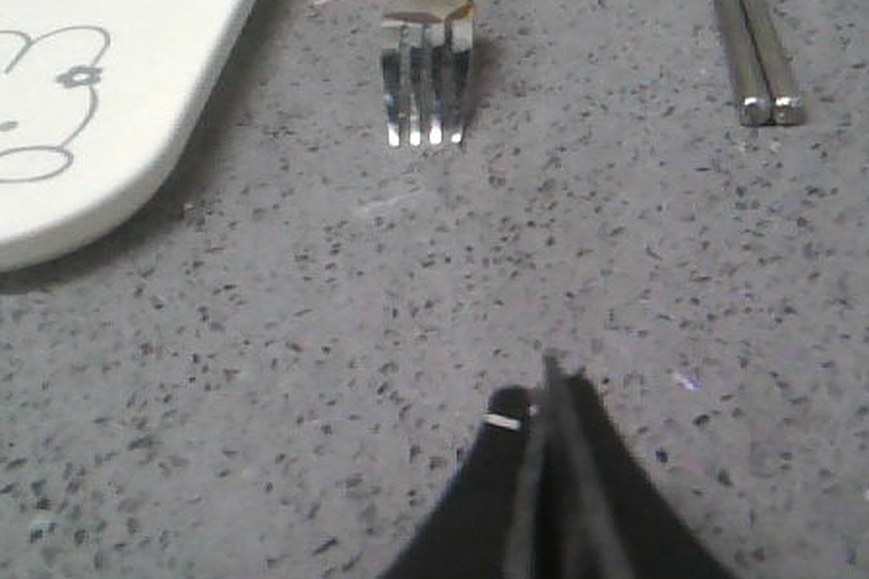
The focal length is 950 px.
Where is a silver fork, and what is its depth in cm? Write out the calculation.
Location: (432, 28)
Edge pixels: (397, 0), (471, 0)
Size in the image = 471 - 397 = 74 px
Physical size: about 1.9 cm
Distance from the camera = focal length * physical size / size in the image = 950 * 1.9 / 74 = 24.4 cm
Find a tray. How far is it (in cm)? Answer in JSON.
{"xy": [74, 6], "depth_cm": 28.0}
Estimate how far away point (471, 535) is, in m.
0.080
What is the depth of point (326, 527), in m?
0.146
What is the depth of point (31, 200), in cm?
20.9
